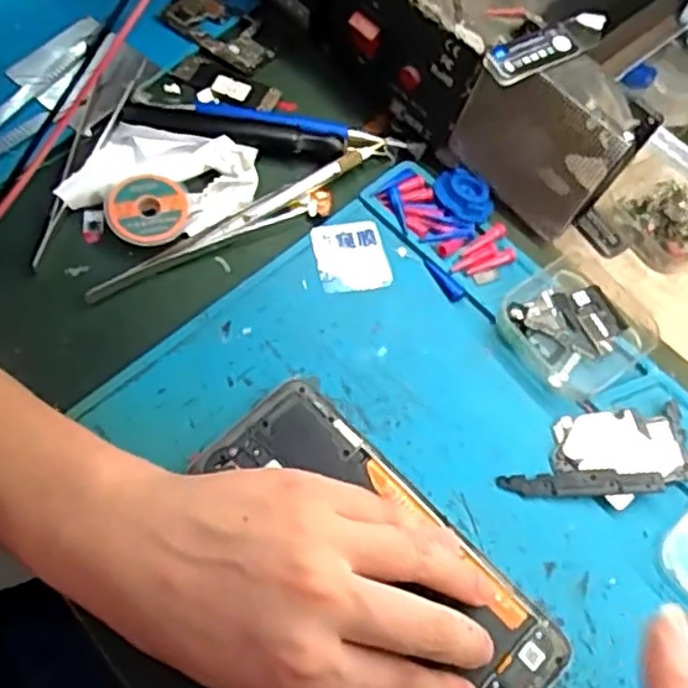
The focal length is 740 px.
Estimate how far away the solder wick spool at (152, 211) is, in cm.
39.1
